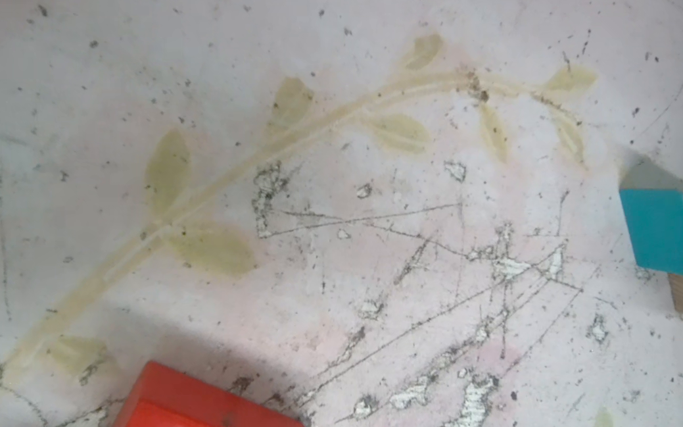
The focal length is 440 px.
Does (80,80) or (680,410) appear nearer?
(80,80)

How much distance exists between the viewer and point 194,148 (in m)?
0.147

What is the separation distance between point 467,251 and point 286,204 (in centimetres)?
7.8

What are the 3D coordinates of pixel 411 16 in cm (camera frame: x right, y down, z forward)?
(2.7, -6.9, 16.8)

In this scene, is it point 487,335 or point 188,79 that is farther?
point 487,335

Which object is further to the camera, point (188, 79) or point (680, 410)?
point (680, 410)

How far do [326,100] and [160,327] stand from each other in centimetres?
9.1

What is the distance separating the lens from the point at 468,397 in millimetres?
187

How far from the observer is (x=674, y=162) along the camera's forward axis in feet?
0.719

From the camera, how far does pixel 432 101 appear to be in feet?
0.568

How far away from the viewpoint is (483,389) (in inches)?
7.45

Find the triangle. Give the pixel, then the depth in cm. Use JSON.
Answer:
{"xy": [674, 230], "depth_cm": 18.9}

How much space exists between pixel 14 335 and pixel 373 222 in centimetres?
11.8

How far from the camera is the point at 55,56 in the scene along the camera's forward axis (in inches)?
5.25

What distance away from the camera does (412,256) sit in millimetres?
174

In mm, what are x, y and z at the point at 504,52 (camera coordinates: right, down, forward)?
(68, -62, 183)

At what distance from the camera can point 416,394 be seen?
0.586 feet

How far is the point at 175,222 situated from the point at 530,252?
146 mm
